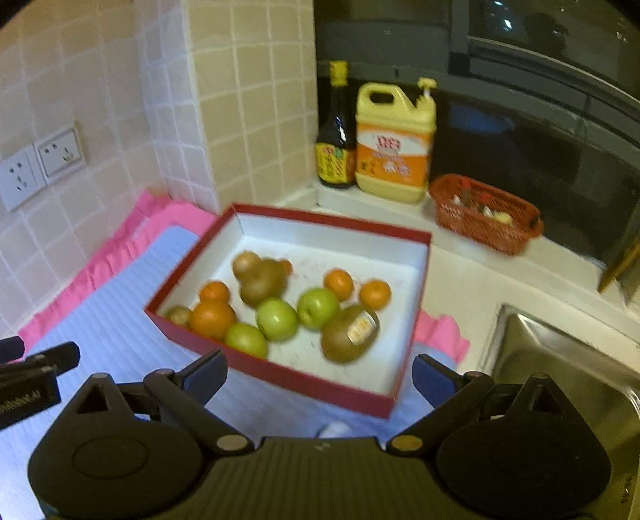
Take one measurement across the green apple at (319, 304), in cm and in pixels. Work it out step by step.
Real span ≈ 4.9 cm
Edges: (301, 322), (332, 292)
Apparent span = √((332 - 301)² + (322 - 292)²) = 43 px
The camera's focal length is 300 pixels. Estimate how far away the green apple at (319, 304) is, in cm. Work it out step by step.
Distance from the camera = focal length × real span / apparent span = 300 × 4.9 / 43 = 34.2 cm
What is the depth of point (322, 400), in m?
0.287
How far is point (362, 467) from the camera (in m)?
0.049
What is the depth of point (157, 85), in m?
0.364
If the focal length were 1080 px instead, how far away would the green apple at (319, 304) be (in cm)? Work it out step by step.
Distance from the camera = focal length × real span / apparent span = 1080 × 4.9 / 43 = 123.1 cm
